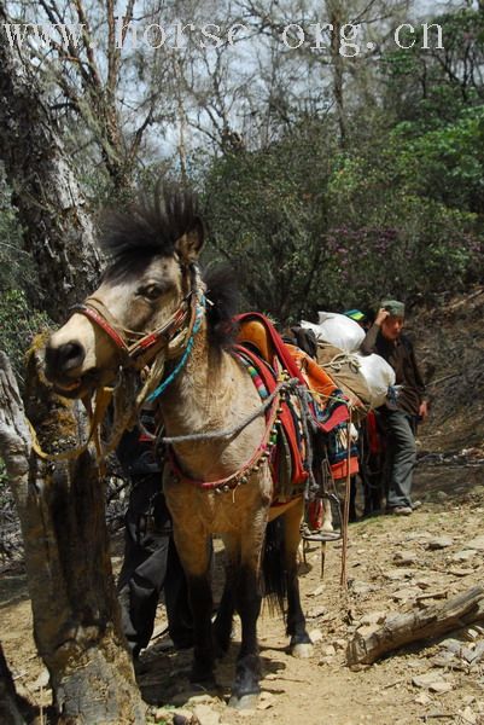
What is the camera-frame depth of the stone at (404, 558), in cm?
581.6
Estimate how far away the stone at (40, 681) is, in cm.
455.1
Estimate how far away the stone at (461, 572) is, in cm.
509.2
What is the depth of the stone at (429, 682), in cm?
372.5
